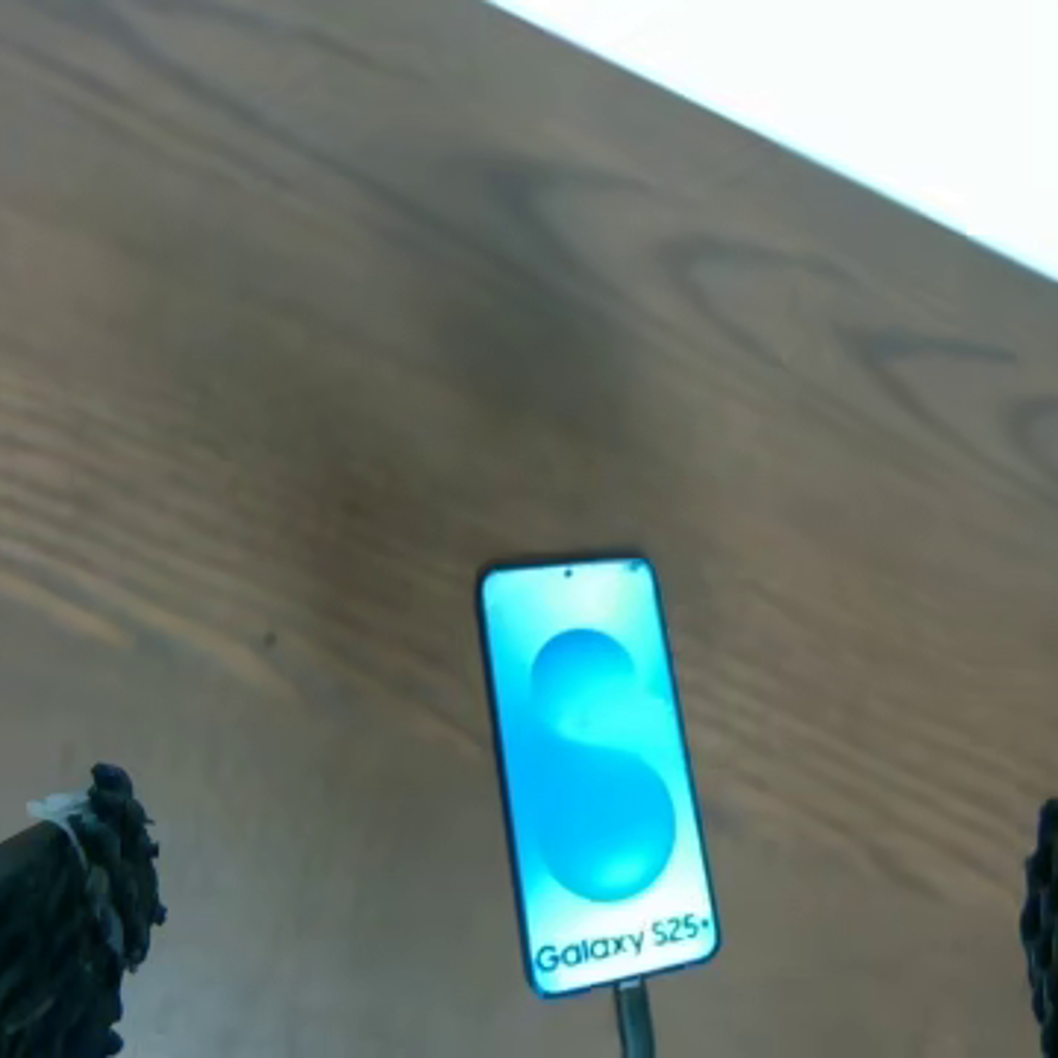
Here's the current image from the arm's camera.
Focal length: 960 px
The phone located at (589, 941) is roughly 7.4cm across.
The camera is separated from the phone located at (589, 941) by 34.3cm.
